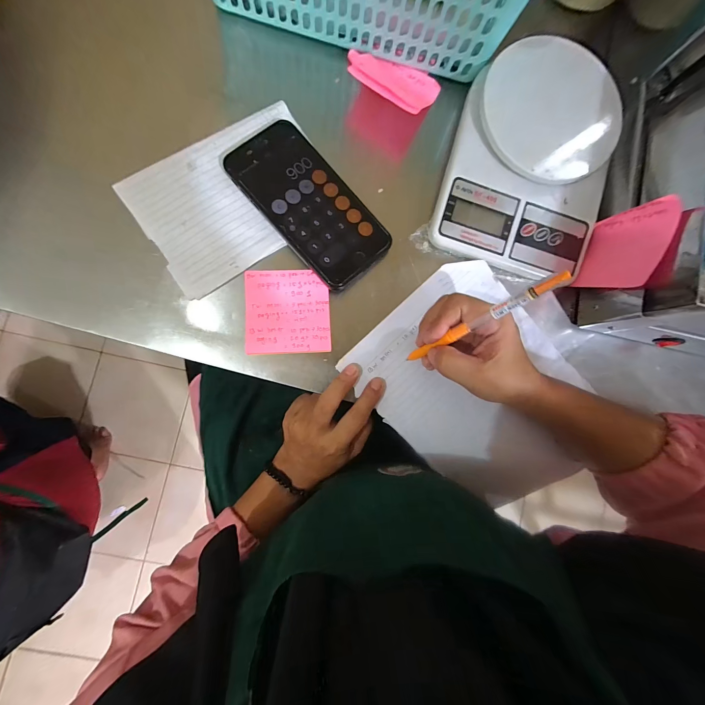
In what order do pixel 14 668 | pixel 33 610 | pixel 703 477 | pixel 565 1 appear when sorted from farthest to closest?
pixel 14 668, pixel 33 610, pixel 565 1, pixel 703 477

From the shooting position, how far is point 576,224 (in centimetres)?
28.7

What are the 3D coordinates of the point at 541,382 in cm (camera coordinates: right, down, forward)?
(15.3, 2.4, 24.0)

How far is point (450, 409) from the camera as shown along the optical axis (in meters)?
0.290

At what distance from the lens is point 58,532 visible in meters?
0.564

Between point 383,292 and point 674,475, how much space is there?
0.885 feet

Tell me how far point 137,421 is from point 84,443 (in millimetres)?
136

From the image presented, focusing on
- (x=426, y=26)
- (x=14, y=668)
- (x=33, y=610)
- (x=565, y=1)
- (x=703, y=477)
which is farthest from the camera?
(x=14, y=668)

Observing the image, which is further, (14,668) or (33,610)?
(14,668)

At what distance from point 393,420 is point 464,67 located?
0.349 metres

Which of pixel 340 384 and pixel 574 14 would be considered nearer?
pixel 340 384

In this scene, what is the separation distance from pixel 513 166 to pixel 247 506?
1.372 ft

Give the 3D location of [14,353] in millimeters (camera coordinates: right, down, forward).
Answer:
(-1034, 2, 907)

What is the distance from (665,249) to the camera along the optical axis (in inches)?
9.14

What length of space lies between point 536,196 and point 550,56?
5.08 inches

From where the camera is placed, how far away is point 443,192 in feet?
0.921

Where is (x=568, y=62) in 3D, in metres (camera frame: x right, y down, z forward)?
(0.204, -0.273, 0.280)

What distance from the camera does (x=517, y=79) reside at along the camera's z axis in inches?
10.82

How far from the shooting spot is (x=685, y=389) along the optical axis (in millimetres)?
312

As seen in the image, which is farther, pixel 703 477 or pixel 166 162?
pixel 166 162

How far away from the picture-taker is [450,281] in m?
0.291

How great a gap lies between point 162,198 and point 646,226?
16.51 inches

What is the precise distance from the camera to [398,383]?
285 millimetres
